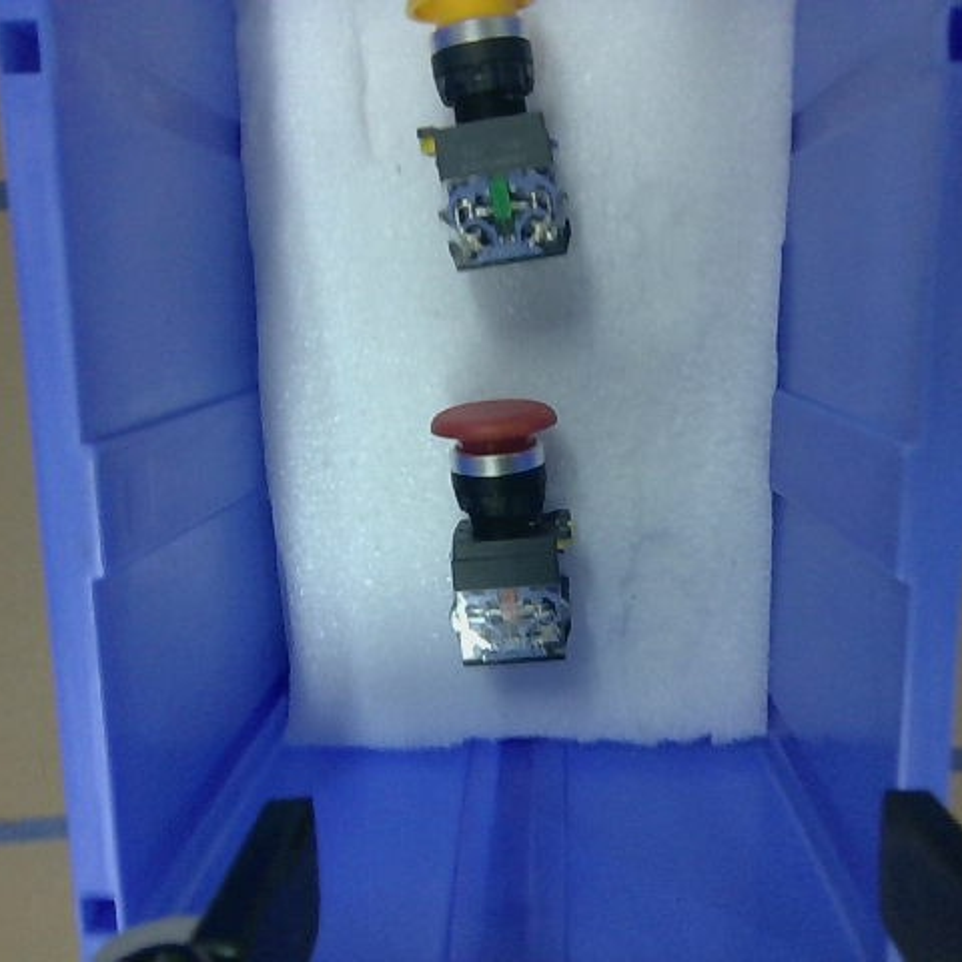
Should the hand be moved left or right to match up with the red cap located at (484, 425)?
left
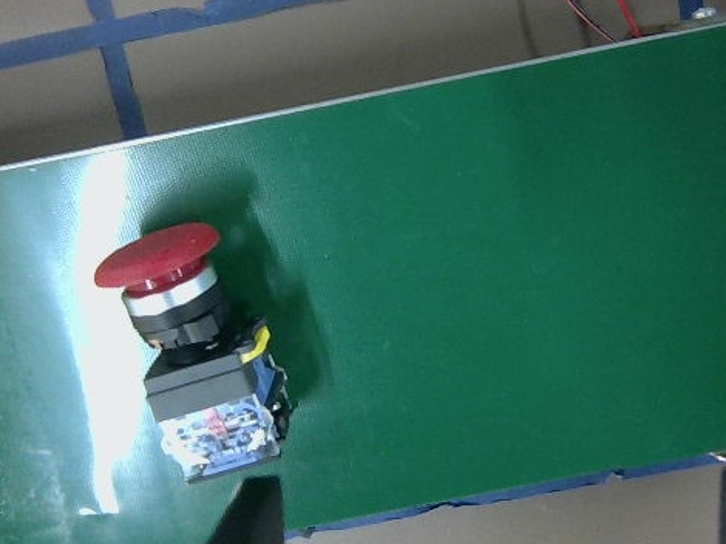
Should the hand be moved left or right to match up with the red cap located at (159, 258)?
left
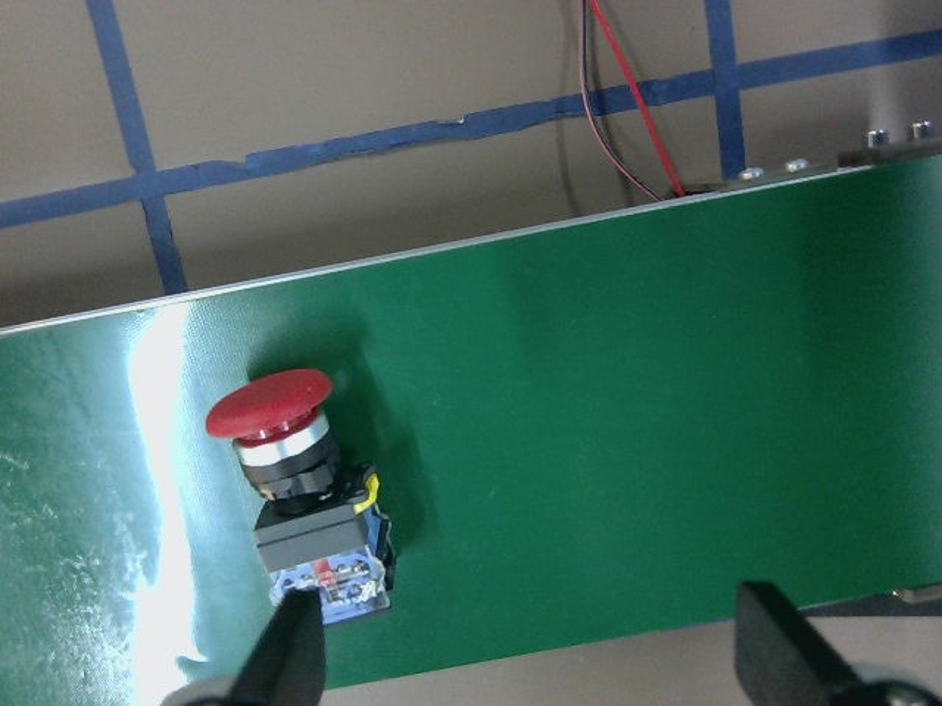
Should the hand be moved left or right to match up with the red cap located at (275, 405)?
left
